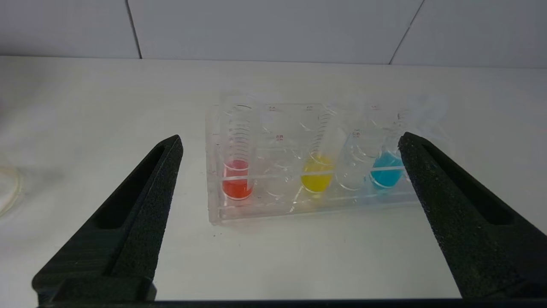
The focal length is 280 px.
Locate a yellow tube and estimate the distance from the camera (millimetres).

(317, 177), 269 millimeters

Range to the blue tube? [millimetres] Roughly is fine.

About 277 millimeters.

Compute the depth of the red-liquid tube in camera coordinates. [millimetres] Roughly is fine.

Looks like 246 millimeters.

